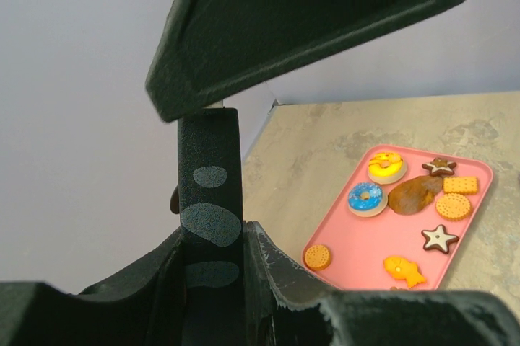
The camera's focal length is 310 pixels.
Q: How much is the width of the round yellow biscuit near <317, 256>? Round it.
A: 5 centimetres.
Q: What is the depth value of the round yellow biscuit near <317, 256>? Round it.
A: 57 centimetres.
